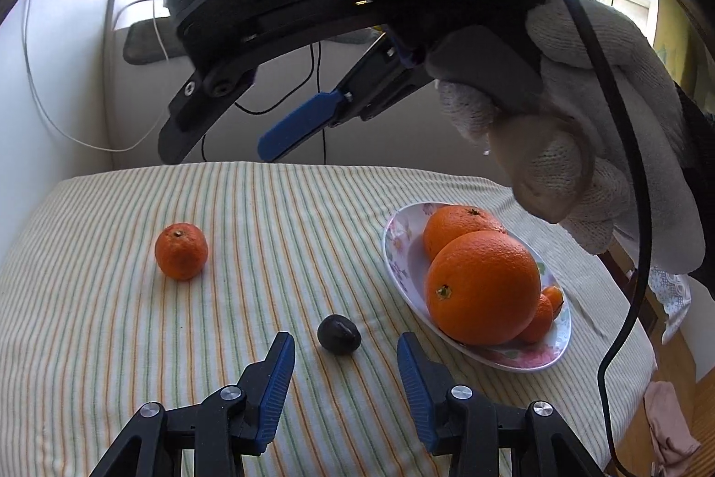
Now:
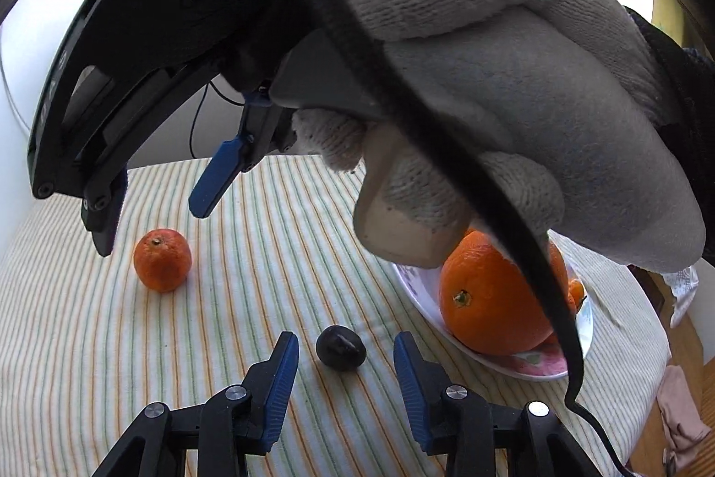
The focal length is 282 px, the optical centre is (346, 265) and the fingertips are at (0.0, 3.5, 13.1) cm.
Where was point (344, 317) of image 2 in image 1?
[343, 309]
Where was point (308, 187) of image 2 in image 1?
[314, 195]
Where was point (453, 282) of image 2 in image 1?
[436, 278]
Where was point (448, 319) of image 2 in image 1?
[433, 312]
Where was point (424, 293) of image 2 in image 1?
[413, 291]
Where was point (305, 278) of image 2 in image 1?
[309, 275]
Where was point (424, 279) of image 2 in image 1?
[414, 278]
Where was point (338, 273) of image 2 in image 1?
[338, 272]
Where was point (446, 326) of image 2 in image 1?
[432, 320]
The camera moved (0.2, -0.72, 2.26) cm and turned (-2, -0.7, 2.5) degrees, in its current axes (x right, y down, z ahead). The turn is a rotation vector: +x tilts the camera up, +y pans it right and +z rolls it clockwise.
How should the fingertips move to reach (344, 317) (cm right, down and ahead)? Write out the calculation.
Same point in image 1: (343, 309)
Lens distortion: small
Without the rotation = (343, 309) rotated by (2, 0.7, -2.5) degrees = (348, 299)
Shift in y = 299 - 317 = -18 px
Pixels from centre = 299 - 265 = 34 px
Depth = (focal length * move down - pixels from centre * move ahead) / shift = (282 * (-0.72) - 34 * 2.26) / (-18) = (-203.04 - 76.84) / (-18) = -279.88 / (-18) = 15.5 cm
Right of the camera = (x - centre x) * depth / focal length = (344 - 346) * 15.5 / 282 = -0.1 cm
Down from the camera = (y - centre y) * depth / focal length = (317 - 265) * 15.5 / 282 = 2.9 cm
Offset = (right, down, depth) - fingertips = (-0.1, 2.9, 15.5) - (0.0, 3.5, 13.1) = (-0.1, -0.6, 2.4) cm
Between the fingers? no
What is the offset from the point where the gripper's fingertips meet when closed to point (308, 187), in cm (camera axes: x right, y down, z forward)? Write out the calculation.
Same point in image 1: (314, 195)
Lens distortion: small
Without the rotation = (314, 195) rotated by (2, 0.7, -2.5) degrees = (314, 186)
Shift in x = 314 - 308 = 6 px, too small to triangulate
Depth: about 24.4 cm
Right of the camera: about -3.4 cm
Down from the camera: about -6.9 cm
Offset = (right, down, depth) - fingertips = (-3.4, -6.9, 24.4) - (0.0, 3.5, 13.1) = (-3.4, -10.4, 11.3) cm
Between the fingers? no
